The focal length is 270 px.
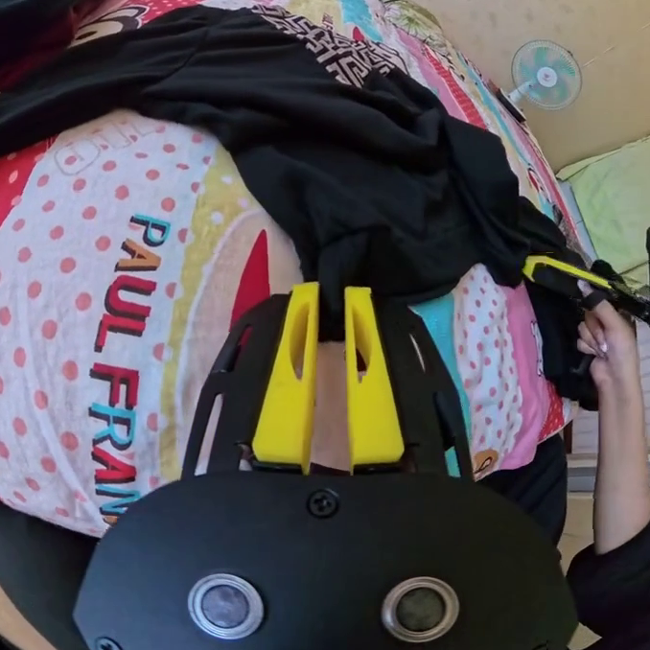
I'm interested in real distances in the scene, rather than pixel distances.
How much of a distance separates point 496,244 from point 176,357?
0.346 m

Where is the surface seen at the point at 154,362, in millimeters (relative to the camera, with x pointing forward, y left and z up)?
(122, 86, -21)

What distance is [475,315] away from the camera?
10.93 inches

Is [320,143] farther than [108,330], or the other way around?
[320,143]

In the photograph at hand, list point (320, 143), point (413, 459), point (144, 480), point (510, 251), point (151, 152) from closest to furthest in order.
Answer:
1. point (413, 459)
2. point (144, 480)
3. point (151, 152)
4. point (320, 143)
5. point (510, 251)

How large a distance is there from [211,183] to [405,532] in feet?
0.665

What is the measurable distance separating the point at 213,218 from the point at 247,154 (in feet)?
0.212

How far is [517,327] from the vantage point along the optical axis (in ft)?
1.054

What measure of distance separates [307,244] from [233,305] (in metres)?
0.067

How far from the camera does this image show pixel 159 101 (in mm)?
143

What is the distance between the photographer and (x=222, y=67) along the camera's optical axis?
168 millimetres

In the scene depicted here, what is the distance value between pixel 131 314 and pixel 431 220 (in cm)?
26.8

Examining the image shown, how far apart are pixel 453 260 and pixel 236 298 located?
0.223 metres

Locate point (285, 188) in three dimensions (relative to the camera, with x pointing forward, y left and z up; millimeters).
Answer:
(179, 30, 99)

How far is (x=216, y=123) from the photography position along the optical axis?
16.1cm

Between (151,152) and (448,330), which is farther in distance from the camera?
(448,330)

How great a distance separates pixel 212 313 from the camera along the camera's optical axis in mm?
143

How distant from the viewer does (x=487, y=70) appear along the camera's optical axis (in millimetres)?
994

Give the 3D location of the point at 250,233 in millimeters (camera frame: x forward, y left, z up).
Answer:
(167, 50, 59)

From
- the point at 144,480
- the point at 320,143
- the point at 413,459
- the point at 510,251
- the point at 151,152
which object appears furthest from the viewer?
the point at 510,251

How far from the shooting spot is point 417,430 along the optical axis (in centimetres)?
7.0

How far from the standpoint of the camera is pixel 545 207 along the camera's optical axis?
65.8 centimetres
